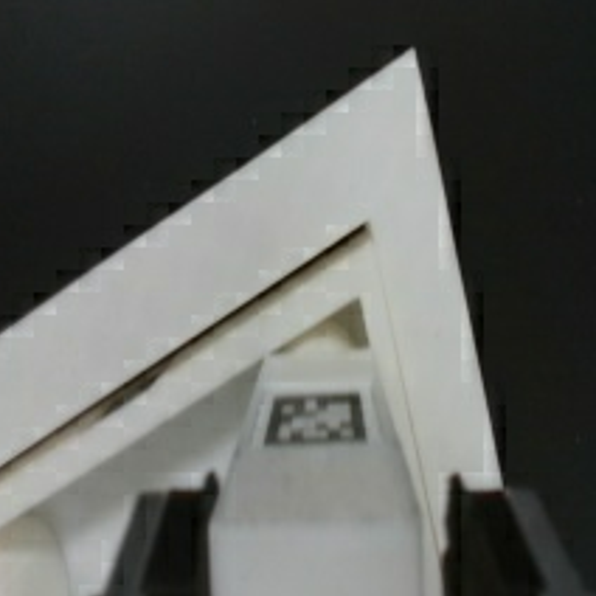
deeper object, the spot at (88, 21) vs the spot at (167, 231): the spot at (88, 21)
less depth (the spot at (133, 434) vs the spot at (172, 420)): the spot at (133, 434)
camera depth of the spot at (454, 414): 125 millimeters
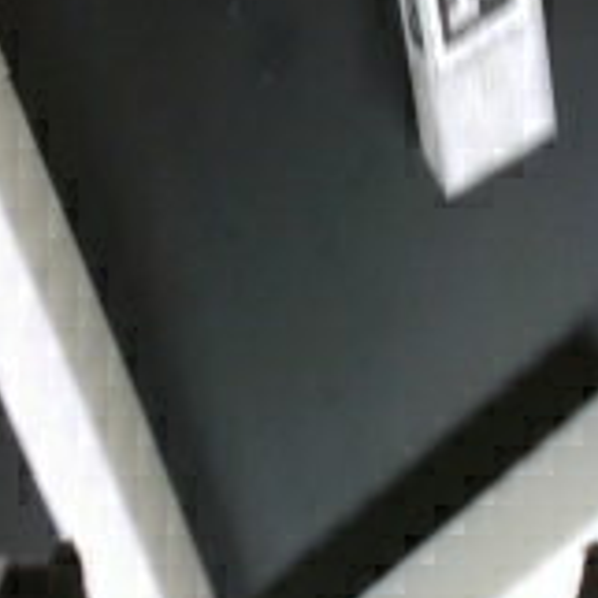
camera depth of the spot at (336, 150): 183 millimeters
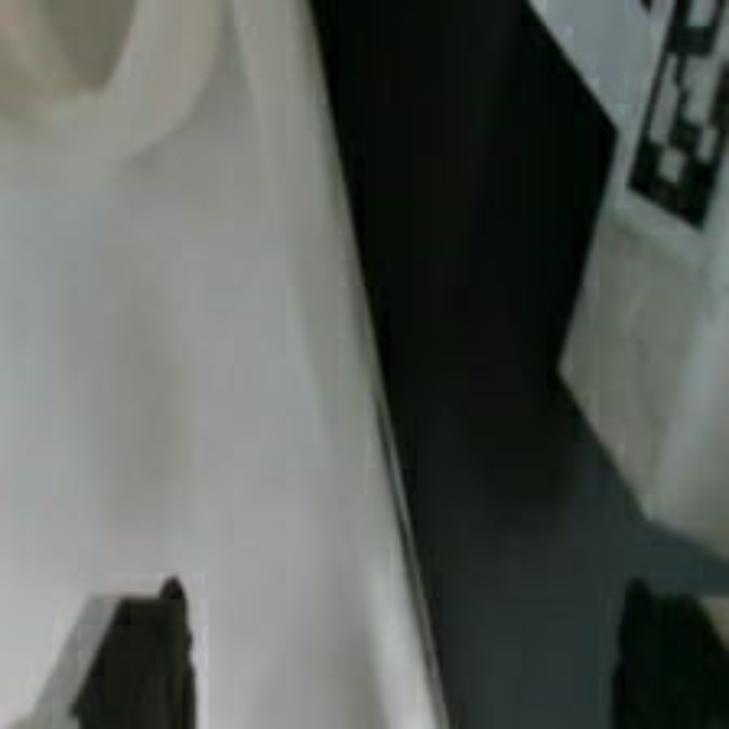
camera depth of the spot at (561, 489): 102 millimeters
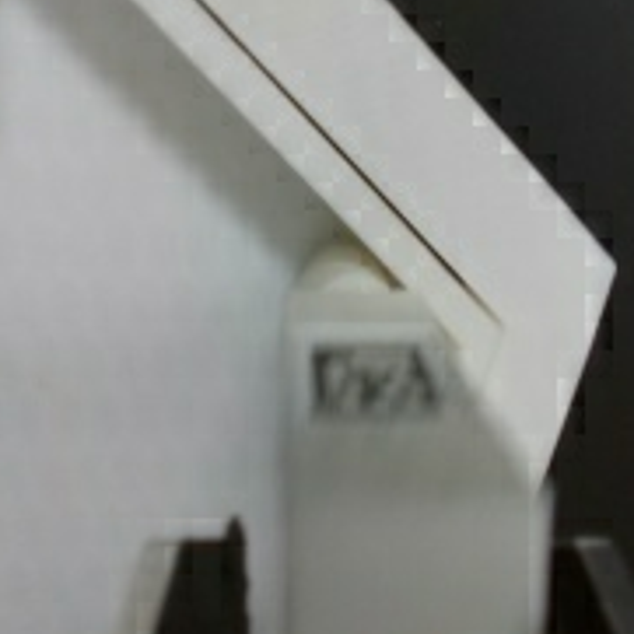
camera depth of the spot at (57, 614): 158 millimeters
